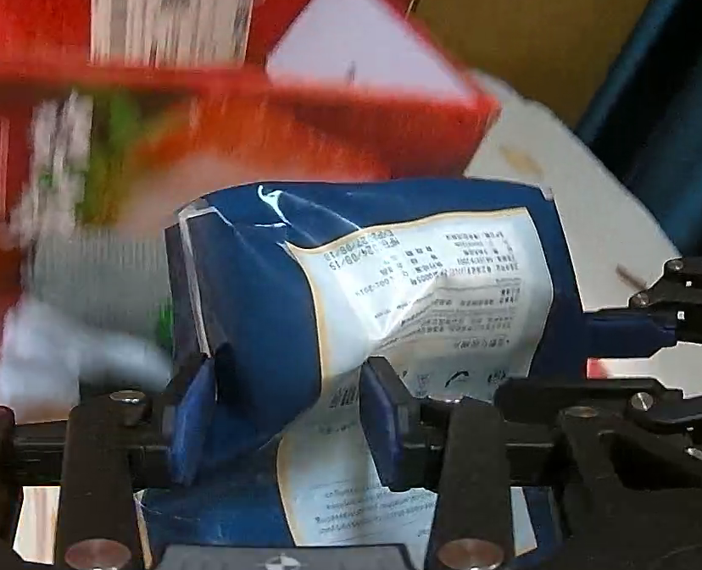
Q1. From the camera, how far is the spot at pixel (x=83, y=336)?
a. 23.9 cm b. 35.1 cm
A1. a

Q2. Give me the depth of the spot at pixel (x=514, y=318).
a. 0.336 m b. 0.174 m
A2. b

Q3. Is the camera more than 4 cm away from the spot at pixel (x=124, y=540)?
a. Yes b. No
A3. a

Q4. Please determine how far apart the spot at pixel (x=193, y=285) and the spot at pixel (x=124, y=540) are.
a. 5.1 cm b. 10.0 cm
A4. b

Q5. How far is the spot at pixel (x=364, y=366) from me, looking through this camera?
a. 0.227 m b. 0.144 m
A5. b

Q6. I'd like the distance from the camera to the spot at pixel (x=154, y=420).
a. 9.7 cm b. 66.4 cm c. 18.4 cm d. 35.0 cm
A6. a

